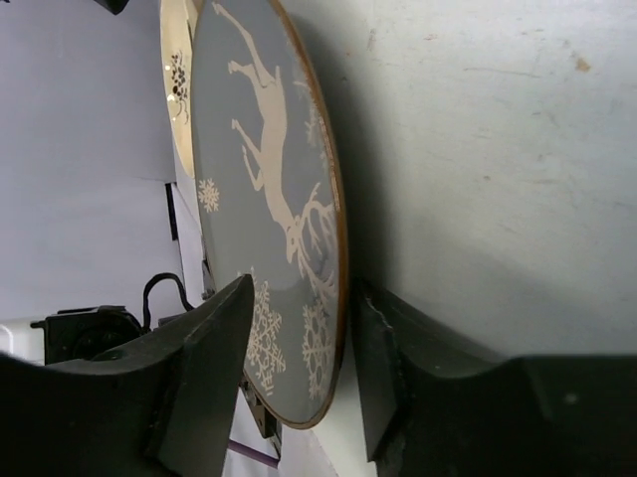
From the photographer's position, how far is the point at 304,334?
183 mm

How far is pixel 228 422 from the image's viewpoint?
0.379ft

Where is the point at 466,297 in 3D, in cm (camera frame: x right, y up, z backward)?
(3.9, -1.4, -10.2)

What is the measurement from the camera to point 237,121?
21.9 centimetres

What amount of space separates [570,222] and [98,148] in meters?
0.595

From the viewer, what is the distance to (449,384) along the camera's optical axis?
0.145 ft

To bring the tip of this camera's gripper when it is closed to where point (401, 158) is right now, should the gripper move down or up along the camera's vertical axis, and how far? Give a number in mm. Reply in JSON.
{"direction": "up", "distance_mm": 42}

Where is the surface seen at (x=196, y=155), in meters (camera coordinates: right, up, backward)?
(-0.090, 0.065, -0.285)

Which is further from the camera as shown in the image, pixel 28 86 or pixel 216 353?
pixel 28 86

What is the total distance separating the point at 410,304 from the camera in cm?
12.3

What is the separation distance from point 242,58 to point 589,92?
158 millimetres

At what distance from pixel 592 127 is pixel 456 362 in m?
0.049

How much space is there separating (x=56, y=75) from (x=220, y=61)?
0.399m

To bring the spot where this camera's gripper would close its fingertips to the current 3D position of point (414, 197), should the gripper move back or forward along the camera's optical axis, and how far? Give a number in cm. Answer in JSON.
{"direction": "back", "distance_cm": 3.6}

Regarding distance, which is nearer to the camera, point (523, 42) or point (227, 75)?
point (523, 42)

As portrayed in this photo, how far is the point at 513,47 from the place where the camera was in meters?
0.079

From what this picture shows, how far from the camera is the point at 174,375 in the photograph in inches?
2.87

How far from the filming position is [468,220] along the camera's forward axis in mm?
97

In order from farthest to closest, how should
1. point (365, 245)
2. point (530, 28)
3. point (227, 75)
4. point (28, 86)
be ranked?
point (28, 86)
point (227, 75)
point (365, 245)
point (530, 28)

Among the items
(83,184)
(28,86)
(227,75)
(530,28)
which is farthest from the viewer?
(83,184)

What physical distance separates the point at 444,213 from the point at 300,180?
77 mm

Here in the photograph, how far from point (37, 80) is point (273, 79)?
1.527ft

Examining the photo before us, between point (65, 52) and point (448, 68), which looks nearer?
point (448, 68)

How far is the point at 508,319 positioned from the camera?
0.091m

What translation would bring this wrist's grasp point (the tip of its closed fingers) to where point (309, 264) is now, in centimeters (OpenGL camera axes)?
(0.2, 0.8, -1.9)

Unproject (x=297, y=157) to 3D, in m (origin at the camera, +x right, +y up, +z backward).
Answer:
(-0.009, 0.037, -0.164)

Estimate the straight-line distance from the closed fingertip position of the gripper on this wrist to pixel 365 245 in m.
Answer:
0.029
